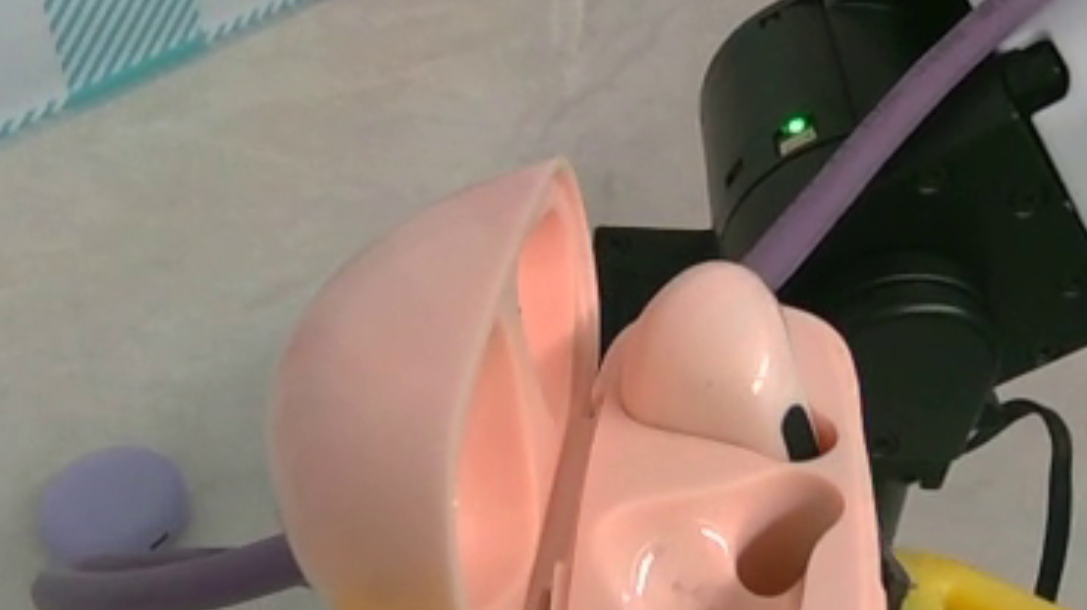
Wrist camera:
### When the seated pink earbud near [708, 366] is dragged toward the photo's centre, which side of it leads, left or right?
Left

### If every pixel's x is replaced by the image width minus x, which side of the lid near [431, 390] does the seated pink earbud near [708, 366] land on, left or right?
Left

